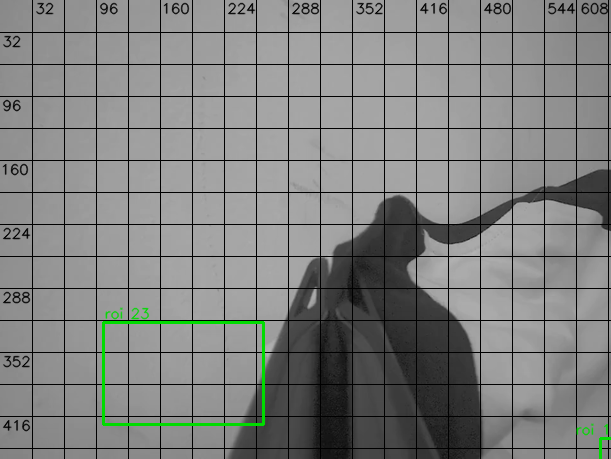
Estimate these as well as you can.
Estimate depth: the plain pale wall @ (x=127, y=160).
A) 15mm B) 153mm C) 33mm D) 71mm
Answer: B) 153mm
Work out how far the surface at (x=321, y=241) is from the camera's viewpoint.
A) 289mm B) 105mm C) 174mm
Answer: C) 174mm
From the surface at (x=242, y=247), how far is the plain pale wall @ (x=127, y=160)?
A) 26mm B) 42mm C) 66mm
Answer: C) 66mm
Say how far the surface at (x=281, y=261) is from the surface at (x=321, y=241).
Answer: 24mm
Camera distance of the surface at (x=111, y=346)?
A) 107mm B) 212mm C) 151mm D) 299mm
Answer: C) 151mm
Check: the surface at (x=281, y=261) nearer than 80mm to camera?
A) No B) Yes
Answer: A) No
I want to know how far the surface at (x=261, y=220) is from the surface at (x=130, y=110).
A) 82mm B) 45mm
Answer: A) 82mm
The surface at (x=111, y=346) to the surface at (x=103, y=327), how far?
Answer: 10mm
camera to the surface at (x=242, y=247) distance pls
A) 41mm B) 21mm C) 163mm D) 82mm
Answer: C) 163mm
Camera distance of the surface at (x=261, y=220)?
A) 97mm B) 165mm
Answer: B) 165mm
